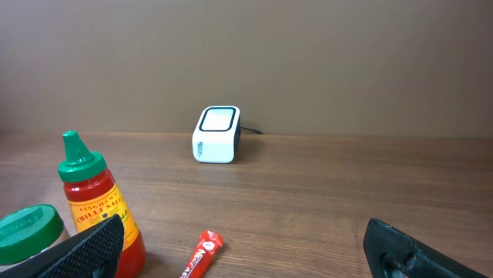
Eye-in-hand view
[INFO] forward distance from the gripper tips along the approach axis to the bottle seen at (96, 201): 12.2 cm.
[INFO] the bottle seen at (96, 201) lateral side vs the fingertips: Left.
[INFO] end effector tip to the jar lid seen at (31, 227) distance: 28.7 cm.
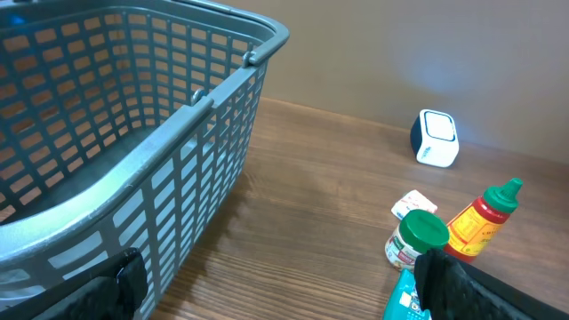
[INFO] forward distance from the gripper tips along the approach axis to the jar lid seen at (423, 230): 26.0 cm.
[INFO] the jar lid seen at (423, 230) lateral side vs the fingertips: Right.
